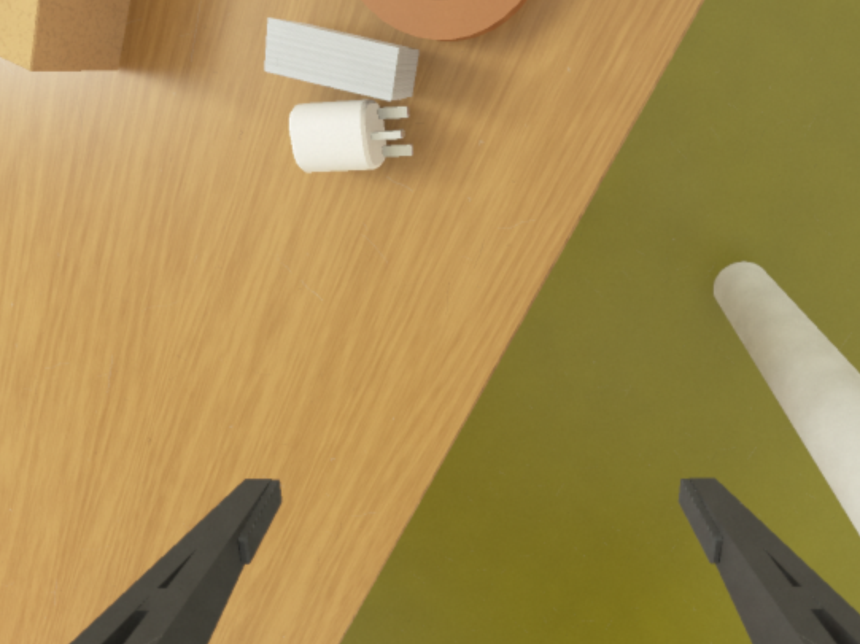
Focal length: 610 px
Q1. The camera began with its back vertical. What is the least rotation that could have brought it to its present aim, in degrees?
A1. 63°

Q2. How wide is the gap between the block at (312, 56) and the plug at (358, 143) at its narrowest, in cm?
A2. 0.5 cm

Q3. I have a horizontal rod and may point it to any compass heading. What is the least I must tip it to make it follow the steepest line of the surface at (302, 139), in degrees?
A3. 1°

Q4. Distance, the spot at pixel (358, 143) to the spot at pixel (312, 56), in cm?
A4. 5.0 cm

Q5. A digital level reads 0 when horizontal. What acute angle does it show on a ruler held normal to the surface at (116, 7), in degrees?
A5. 0°

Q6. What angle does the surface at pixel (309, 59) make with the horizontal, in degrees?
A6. 0°

